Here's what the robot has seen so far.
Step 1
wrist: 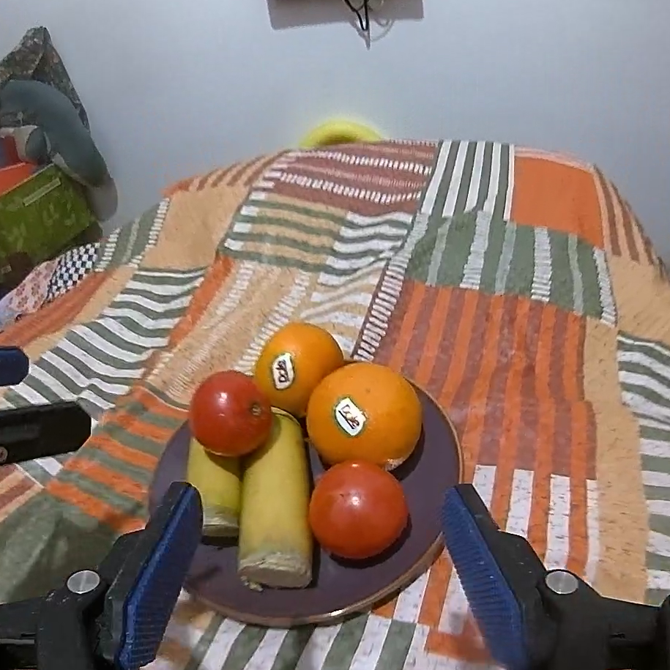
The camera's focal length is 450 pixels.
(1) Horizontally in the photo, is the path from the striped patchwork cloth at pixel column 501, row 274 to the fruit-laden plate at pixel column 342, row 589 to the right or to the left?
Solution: Left
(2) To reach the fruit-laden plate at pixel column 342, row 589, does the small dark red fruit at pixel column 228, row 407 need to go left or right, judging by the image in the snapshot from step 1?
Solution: Right
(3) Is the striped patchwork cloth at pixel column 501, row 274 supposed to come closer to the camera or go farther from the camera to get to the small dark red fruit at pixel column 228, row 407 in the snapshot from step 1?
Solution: Closer
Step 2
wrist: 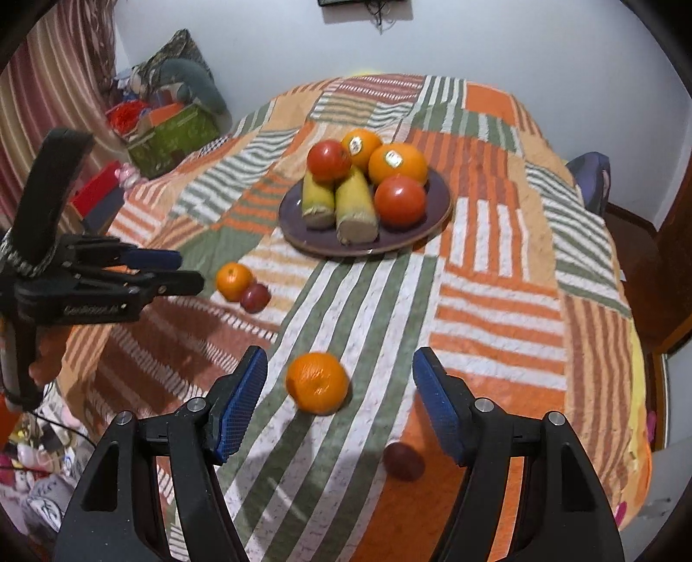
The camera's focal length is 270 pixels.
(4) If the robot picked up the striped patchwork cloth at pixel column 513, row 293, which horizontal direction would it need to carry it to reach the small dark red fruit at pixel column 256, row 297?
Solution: Left
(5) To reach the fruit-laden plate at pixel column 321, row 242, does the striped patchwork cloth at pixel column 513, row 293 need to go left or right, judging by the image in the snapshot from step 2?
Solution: Left
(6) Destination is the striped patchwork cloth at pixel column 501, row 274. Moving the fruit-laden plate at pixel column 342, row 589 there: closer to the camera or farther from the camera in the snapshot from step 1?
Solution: Farther
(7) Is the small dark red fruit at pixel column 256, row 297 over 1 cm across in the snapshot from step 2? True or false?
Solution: True
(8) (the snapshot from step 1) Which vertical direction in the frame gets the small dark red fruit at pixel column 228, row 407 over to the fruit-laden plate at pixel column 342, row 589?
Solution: Down
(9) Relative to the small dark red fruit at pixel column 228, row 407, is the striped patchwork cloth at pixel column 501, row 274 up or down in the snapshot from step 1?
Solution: Up
